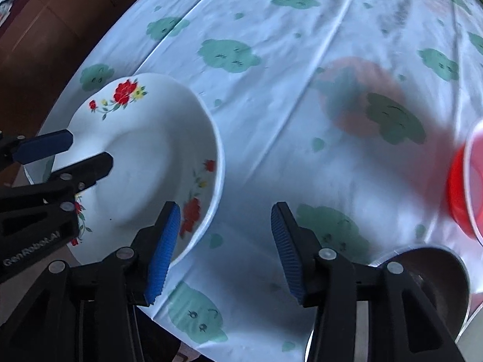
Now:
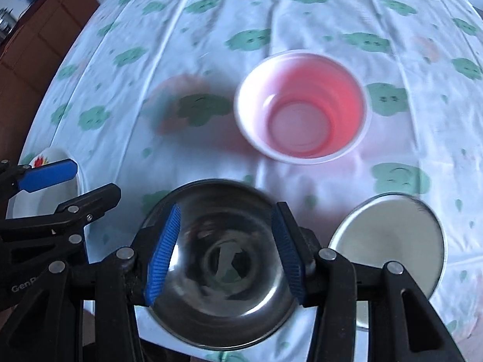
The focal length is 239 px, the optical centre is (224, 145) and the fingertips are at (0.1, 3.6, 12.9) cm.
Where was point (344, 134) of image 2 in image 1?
out of view
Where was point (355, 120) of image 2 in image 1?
out of view
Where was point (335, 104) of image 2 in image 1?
out of view
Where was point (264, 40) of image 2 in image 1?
[452, 73]
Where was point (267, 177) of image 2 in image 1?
[433, 233]
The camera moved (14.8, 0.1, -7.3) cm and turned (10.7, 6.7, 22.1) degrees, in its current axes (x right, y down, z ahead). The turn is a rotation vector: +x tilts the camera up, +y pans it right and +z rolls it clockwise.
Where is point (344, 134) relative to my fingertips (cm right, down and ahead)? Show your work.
Same point in image 1: out of view, so can't triangulate
Depth by eye: about 19.4 cm
Right of the camera: about 10.7 cm
Down from the camera: about -1.0 cm
Offset = (right, down, depth) - fingertips = (10.7, -1.0, 19.4) - (0.1, 3.6, 12.9) = (10.6, -4.6, 6.5) cm
Between the fingers? no
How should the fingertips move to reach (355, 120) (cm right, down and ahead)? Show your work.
Same point in image 1: out of view, so can't triangulate
Depth by eye: about 18.0 cm
Right of the camera: about 11.2 cm
Down from the camera: about -2.2 cm
Offset = (right, down, depth) - fingertips = (11.2, -2.2, 18.0) - (0.1, 3.6, 12.9) = (11.1, -5.8, 5.1) cm
Between the fingers? no
